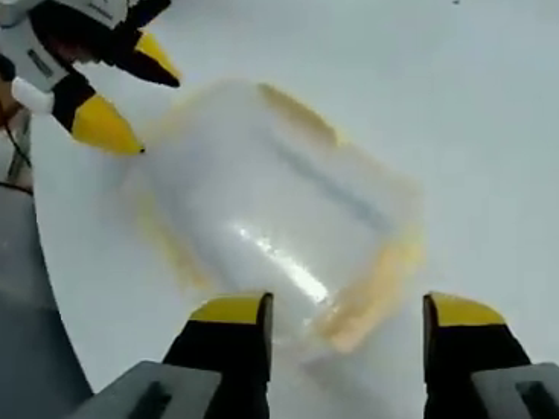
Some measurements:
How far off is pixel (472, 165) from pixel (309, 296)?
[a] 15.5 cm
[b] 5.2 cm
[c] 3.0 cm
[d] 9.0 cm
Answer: a
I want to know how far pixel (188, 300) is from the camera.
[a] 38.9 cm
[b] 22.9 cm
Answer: b
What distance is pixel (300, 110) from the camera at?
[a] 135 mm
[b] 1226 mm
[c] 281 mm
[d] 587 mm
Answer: c
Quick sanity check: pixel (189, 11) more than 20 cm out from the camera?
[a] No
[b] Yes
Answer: b
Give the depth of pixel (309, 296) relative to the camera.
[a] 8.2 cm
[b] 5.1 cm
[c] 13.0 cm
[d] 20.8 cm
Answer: d
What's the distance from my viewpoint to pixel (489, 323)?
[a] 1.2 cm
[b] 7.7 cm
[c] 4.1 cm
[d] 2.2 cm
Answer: b
